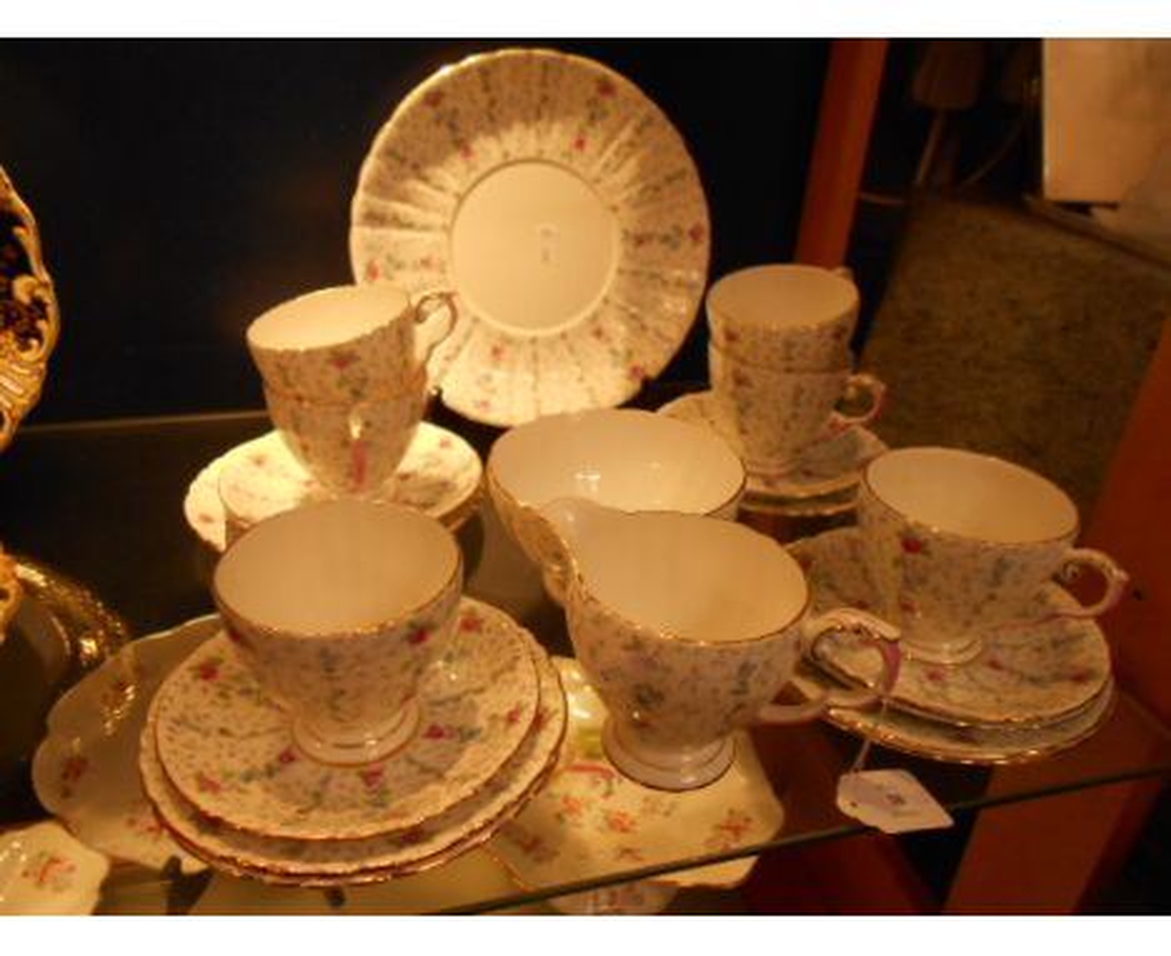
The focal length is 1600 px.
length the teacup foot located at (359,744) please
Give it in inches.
1.7 inches
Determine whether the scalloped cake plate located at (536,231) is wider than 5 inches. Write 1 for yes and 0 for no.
1
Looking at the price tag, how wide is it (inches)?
1.0 inches
